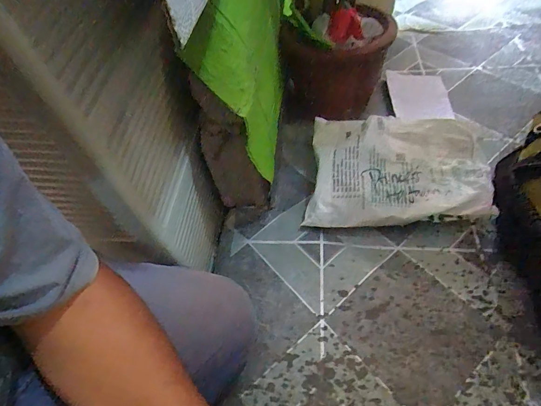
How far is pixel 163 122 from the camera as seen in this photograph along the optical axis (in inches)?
17.65

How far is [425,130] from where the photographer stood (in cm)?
64.4

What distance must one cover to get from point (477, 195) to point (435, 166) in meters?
0.09

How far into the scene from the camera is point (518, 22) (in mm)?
1034

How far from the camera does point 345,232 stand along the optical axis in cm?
60.1

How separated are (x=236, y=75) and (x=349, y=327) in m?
0.41

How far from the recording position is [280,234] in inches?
24.56

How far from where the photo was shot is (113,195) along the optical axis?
37.0 centimetres

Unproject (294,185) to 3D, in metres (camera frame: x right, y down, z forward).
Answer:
(0.050, -0.037, 0.699)

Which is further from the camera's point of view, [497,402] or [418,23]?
[418,23]

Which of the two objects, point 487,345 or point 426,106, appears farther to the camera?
point 426,106

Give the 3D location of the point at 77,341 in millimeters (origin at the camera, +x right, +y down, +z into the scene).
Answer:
(-163, 117, 282)

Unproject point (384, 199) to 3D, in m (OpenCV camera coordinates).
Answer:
(0.201, -0.006, 0.587)

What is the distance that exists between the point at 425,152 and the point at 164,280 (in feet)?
1.69

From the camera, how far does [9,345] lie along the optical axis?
0.922ft

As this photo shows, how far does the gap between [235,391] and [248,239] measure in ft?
0.83

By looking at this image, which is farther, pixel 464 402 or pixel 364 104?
pixel 364 104

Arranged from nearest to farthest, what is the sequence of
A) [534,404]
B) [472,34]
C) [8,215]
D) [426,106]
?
[8,215] → [534,404] → [426,106] → [472,34]

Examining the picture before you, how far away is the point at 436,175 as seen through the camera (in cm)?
60.8

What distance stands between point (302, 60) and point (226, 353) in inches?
25.89

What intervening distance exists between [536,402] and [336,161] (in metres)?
0.45

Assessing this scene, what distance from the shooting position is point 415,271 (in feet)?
1.84

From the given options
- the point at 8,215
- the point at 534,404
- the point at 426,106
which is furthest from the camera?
the point at 426,106
